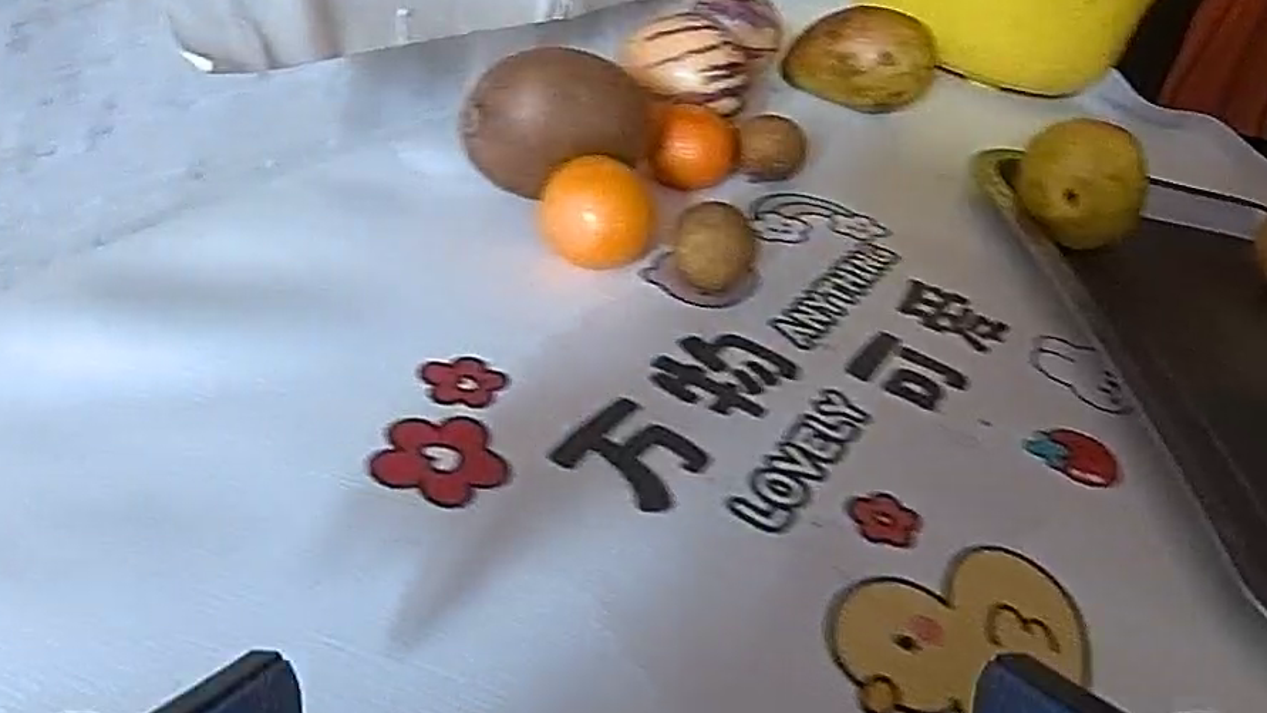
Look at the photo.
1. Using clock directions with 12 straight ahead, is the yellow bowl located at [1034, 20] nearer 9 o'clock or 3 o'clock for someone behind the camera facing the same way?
3 o'clock
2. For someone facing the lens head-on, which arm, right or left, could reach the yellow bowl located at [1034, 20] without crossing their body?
Left
